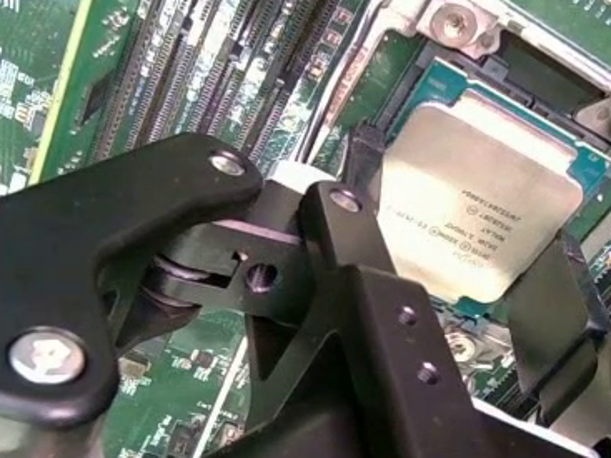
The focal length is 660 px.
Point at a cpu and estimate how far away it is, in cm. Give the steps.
Location: (475, 187)
Opposite edges: (389, 146), (549, 241)
Apparent size = √((549 - 389)² + (241 - 146)²) = 186 px
Actual size ≈ 4.3 cm
Depth = focal length · actual size / apparent size = 660 · 4.3 / 186 = 15.3 cm
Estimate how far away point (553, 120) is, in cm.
14.0
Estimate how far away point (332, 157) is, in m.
0.146
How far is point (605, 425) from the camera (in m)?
0.102
